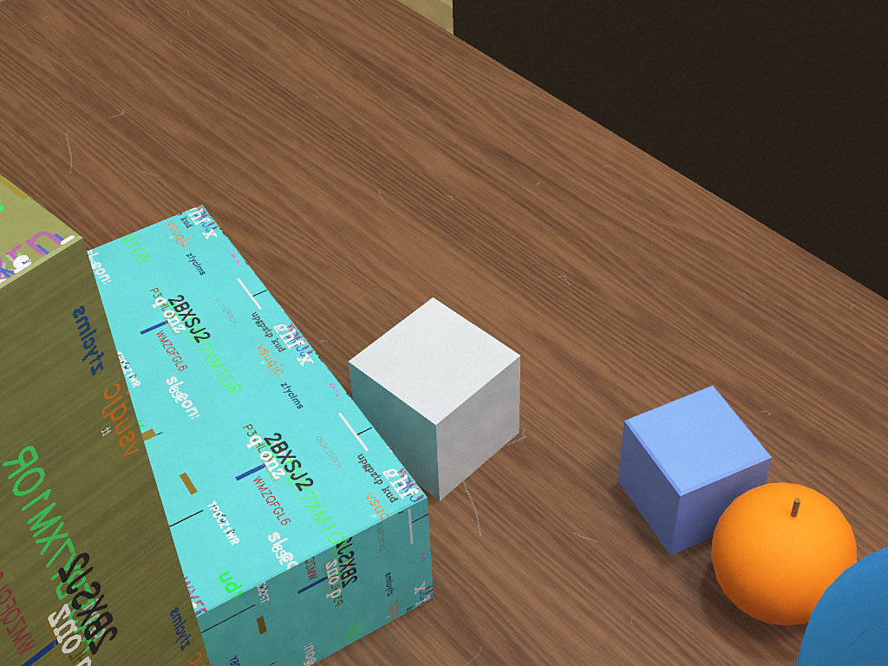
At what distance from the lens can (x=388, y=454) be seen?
0.565 m

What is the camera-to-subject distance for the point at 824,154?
3.361 ft

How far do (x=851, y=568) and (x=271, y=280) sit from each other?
1.523ft

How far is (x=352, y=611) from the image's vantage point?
57.4cm

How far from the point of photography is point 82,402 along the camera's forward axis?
0.366 metres

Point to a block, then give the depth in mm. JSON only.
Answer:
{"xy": [688, 466], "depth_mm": 593}

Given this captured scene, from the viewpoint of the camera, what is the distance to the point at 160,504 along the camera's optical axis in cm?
41.5

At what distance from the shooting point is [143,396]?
591mm

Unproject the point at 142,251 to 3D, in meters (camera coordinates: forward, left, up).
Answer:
(0.654, 0.144, 0.039)

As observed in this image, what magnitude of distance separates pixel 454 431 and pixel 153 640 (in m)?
0.203

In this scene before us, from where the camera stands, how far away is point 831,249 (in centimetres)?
107.1

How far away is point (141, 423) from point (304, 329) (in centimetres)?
15.6

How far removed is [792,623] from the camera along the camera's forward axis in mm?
570

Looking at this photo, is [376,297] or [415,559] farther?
[376,297]

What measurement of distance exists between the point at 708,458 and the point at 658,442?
0.075 ft

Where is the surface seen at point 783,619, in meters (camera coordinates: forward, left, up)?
(0.567, -0.141, -0.119)

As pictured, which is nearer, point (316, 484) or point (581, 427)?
point (316, 484)

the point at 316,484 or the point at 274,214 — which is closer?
the point at 316,484
